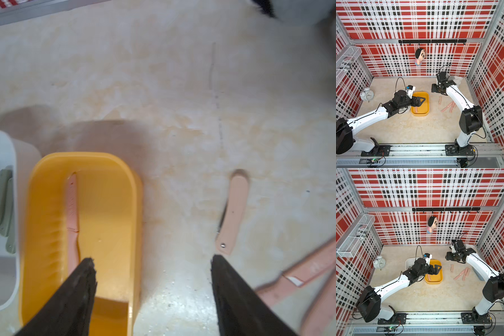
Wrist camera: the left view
Measure how far the folded knife seen at column 234, row 212 is from the gripper's fingertips. A rough figure will do. Tell me briefly.
Answer: roughly 19 cm
